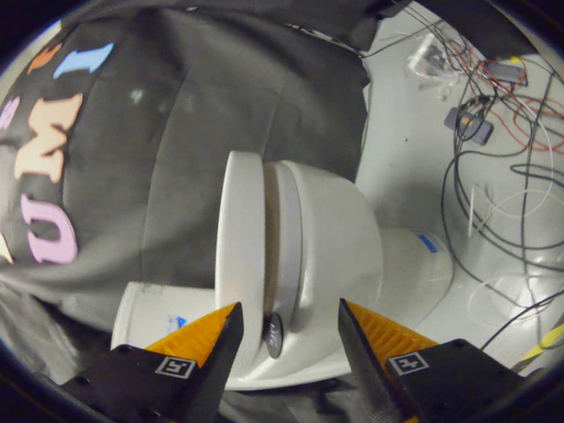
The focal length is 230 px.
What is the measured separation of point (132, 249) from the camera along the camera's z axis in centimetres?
64.8

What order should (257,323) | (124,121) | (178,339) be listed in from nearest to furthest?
(178,339) < (257,323) < (124,121)

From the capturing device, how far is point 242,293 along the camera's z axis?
154 mm

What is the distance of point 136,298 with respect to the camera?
17.73 inches

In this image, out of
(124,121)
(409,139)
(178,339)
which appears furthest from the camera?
(124,121)

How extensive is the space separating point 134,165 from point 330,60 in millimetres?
793

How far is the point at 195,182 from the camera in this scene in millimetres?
664

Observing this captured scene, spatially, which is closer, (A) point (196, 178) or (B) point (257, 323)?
(B) point (257, 323)

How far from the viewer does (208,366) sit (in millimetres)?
71

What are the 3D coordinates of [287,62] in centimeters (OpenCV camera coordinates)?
(1.0, -58.5, 61.9)

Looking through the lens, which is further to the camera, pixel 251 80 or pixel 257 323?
pixel 251 80

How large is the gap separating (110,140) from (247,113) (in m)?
0.47

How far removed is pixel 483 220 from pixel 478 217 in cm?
1.5

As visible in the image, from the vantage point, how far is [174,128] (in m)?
0.61

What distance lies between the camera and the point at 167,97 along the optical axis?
57.4cm

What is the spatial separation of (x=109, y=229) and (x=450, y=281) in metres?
0.95

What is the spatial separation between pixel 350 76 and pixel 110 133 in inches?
33.59

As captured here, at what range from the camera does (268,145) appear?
0.69 metres

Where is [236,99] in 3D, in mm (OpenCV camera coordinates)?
(-149, -405, 632)

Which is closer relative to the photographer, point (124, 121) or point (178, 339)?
point (178, 339)

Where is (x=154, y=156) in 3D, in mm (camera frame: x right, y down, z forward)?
(-396, -196, 611)

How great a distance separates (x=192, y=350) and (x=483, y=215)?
0.44 meters

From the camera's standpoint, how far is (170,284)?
2.318ft
